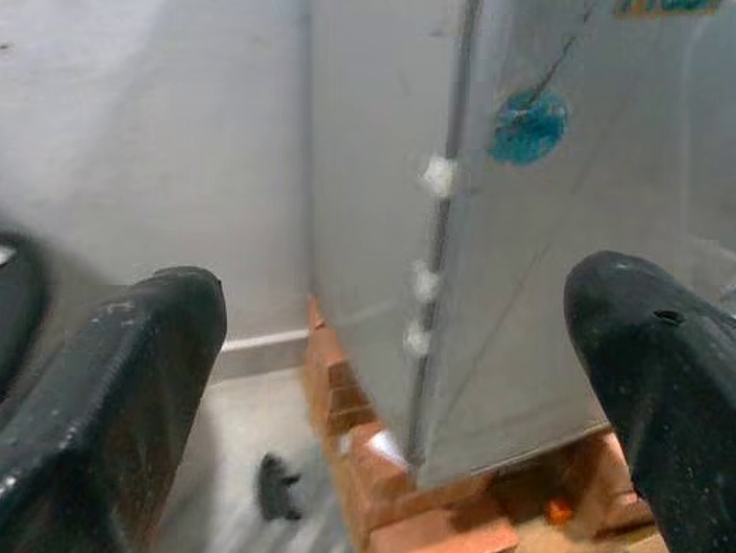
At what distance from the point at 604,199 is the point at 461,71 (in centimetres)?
19.6

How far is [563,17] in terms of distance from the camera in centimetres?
41.7

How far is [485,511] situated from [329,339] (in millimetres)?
374

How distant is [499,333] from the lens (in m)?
0.615

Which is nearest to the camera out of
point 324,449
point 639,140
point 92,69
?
point 639,140

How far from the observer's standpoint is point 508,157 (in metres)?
0.476

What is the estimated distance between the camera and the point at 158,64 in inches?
32.14

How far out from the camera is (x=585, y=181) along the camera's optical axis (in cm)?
52.5

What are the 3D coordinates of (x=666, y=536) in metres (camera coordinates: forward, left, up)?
(0.075, -0.038, -0.034)

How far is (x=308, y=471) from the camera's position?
102.1 cm

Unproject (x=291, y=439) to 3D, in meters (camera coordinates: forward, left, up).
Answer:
(1.074, 0.144, -0.303)

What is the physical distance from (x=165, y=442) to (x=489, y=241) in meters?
0.477

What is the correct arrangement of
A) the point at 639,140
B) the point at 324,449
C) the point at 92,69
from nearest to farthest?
1. the point at 639,140
2. the point at 92,69
3. the point at 324,449

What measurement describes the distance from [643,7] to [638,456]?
1.509 ft

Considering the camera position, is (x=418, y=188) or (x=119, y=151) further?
(x=119, y=151)

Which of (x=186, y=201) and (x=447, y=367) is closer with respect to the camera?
(x=447, y=367)

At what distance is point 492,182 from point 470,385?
0.864ft

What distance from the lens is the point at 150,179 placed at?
0.899 m

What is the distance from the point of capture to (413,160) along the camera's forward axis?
1.889ft

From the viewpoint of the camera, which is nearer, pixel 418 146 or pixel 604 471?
pixel 418 146

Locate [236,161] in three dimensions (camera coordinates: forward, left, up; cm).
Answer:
(92.9, 21.5, 18.7)

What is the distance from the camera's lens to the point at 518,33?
41.3 centimetres
